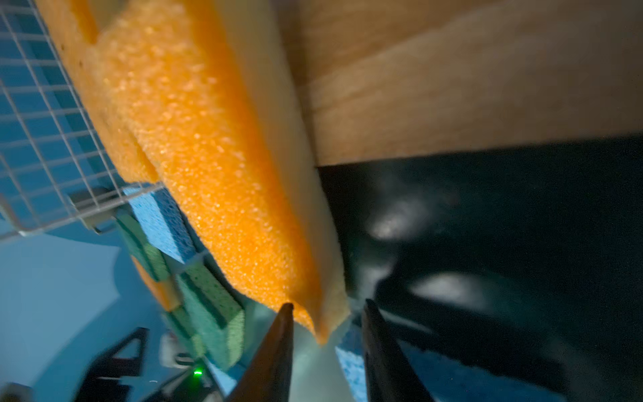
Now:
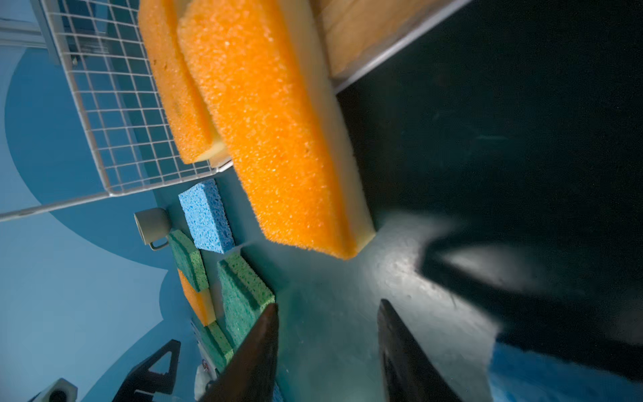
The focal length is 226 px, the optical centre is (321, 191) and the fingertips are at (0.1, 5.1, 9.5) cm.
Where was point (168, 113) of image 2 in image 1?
[93, 119]
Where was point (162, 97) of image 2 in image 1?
[82, 96]
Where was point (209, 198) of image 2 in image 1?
[162, 206]
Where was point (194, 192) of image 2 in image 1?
[141, 194]
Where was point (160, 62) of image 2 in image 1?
[71, 53]
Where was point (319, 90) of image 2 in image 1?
[302, 189]
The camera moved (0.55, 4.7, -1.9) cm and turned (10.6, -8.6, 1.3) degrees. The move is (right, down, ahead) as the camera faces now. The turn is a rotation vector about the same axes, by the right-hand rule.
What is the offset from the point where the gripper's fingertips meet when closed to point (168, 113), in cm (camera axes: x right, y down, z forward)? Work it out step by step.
Same point in image 1: (93, 119)
Lens distortion: small
With the camera's turn undone = (93, 119) rotated by (-10.6, 8.6, -1.3) degrees = (158, 173)
Parallax in y = 173 − 113 = 60 px
Pixels from centre = 173 − 191 = -18 px
Depth = (focal length × move down − pixels from centre × move ahead) / parallax = (226 × 4.7 − (-18) × (-1.9)) / 60 = (1062.2 − 34.2) / 60 = 1028 / 60 = 17.1 cm
Right of the camera ≈ -11.6 cm
Down from the camera ≈ -5.5 cm
Offset = (right, down, depth) − fingertips = (-11.6, -5.5, 17.1) − (0.1, 5.1, 9.5) = (-11.7, -10.6, 7.6) cm
Between the fingers? no
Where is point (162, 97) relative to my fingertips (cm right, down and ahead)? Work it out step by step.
Same point in image 1: (82, 96)
Lens distortion: small
With the camera's turn undone = (82, 96) rotated by (-10.6, 8.6, -1.3) degrees = (152, 155)
Parallax in y = 155 − 97 = 58 px
Pixels from centre = 155 − 191 = -36 px
Depth = (focal length × move down − pixels from centre × move ahead) / parallax = (226 × 4.7 − (-36) × (-1.9)) / 58 = (1062.2 − 68.4) / 58 = 993.8 / 58 = 17.1 cm
Right of the camera ≈ -12.0 cm
Down from the camera ≈ -6.6 cm
Offset = (right, down, depth) − fingertips = (-12.0, -6.6, 17.1) − (0.1, 5.1, 9.5) = (-12.1, -11.7, 7.6) cm
Between the fingers? no
